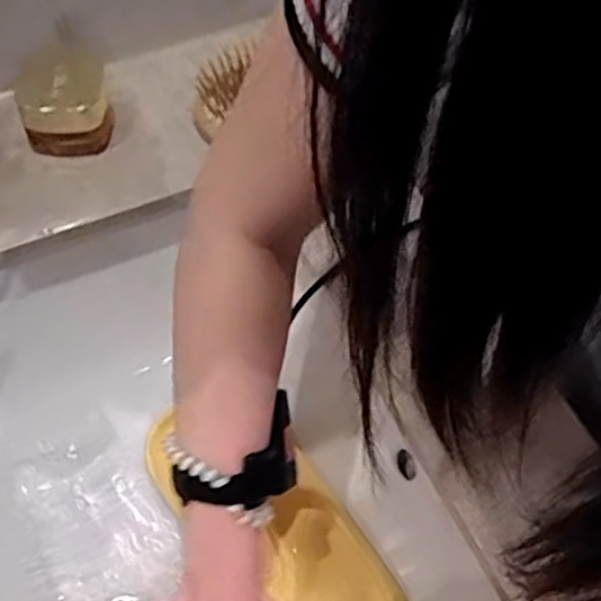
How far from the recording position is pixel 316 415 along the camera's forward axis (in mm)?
545

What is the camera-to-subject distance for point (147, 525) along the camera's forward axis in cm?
56.2

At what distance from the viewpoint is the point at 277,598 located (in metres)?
0.504

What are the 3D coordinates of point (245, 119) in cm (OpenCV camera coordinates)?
(-2.6, -7.8, 36.0)

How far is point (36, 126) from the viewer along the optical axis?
0.558 meters

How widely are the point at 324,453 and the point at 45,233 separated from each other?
0.265 m

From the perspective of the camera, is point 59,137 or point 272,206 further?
point 59,137

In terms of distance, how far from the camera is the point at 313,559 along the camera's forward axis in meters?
0.507

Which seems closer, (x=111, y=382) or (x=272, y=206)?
(x=272, y=206)

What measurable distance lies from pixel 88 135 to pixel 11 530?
1.024 feet

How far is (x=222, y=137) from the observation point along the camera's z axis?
363 mm

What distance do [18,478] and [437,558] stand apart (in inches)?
13.72

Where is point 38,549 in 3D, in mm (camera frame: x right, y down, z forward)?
(-215, 203, 552)

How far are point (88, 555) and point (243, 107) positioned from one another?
38.2 cm

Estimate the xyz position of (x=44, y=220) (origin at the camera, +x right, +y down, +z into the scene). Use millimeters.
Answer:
(-189, -54, 552)

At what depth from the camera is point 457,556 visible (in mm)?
457

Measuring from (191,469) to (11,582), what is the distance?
0.250 meters

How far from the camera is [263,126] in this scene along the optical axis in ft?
1.165

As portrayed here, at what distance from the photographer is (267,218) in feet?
1.185

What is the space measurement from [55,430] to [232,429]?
270 millimetres
